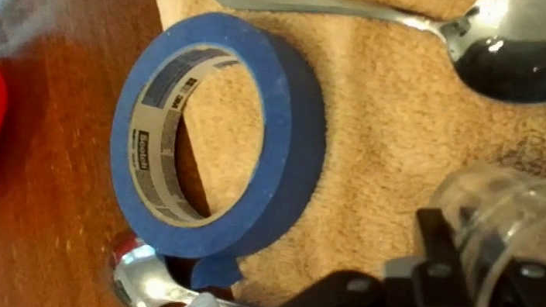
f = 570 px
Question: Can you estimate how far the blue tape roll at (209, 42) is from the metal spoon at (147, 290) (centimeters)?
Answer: 12.1

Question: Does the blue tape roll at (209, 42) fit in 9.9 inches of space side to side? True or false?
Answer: True.

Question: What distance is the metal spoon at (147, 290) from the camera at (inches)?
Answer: 10.8

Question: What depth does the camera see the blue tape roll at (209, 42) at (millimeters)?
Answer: 248

